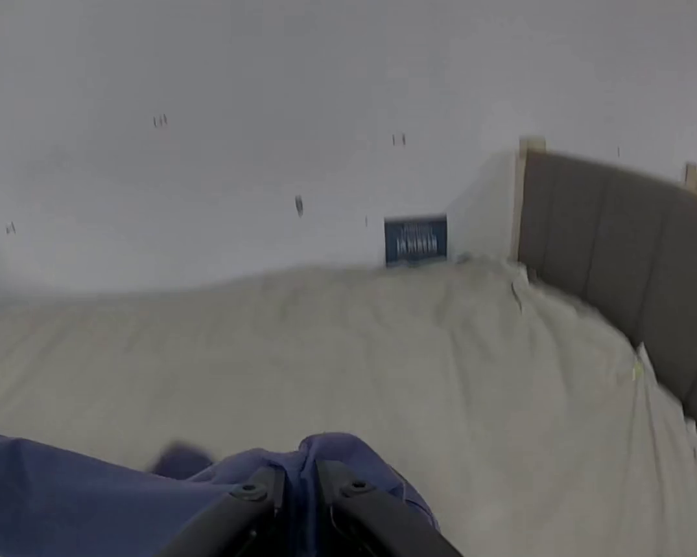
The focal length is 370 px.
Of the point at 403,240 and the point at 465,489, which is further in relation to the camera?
the point at 403,240

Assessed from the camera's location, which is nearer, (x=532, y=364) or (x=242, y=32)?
(x=532, y=364)

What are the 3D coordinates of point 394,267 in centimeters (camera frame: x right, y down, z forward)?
(12.4, -3.1, 99.0)

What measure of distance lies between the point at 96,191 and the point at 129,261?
0.237m

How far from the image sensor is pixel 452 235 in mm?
1021

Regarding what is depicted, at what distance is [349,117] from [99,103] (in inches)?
26.90

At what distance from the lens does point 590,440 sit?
0.363 metres

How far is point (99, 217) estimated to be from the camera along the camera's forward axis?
0.903 m

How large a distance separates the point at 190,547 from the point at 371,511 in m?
0.040

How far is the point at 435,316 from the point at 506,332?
0.447 feet

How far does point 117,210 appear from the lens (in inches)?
35.57

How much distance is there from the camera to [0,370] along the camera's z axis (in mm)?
546

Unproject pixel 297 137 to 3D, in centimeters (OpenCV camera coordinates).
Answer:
(-12.3, -36.0, 89.0)

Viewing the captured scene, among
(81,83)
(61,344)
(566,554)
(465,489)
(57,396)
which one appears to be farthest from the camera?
(81,83)

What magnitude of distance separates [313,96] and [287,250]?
16.40 inches

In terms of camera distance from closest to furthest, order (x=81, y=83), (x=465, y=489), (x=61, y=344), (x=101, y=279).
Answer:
(x=465, y=489) → (x=61, y=344) → (x=81, y=83) → (x=101, y=279)

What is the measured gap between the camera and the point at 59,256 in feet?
3.047

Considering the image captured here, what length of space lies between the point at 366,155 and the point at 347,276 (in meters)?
0.316

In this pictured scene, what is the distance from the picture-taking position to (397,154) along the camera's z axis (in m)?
0.929

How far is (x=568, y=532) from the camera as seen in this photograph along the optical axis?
266mm

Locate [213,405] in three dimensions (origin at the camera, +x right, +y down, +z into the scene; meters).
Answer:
(-0.192, 0.183, 0.483)

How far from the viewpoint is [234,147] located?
34.73 inches
